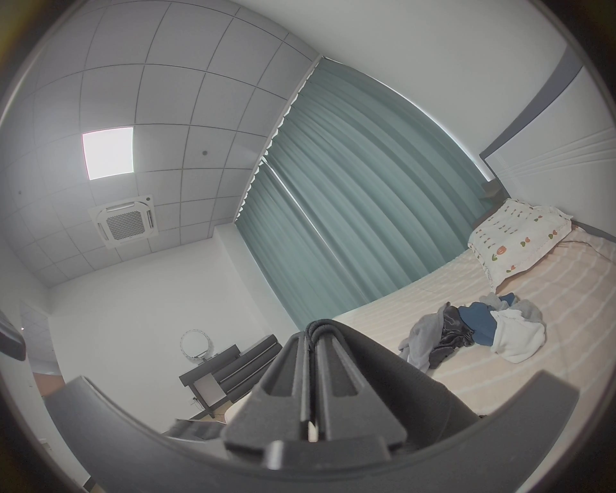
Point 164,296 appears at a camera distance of 227.7 centimetres.
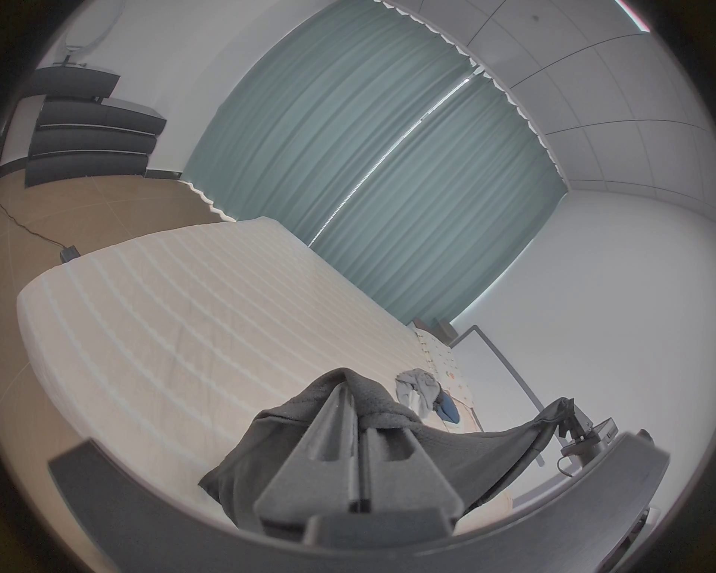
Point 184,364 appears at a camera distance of 30.5 centimetres.
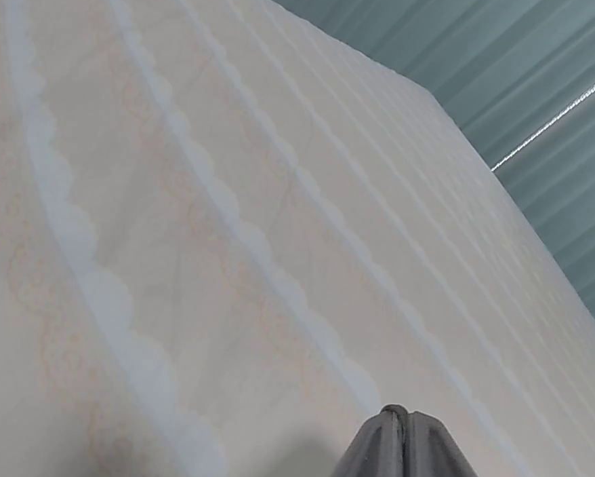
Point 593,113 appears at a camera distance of 91.3 centimetres.
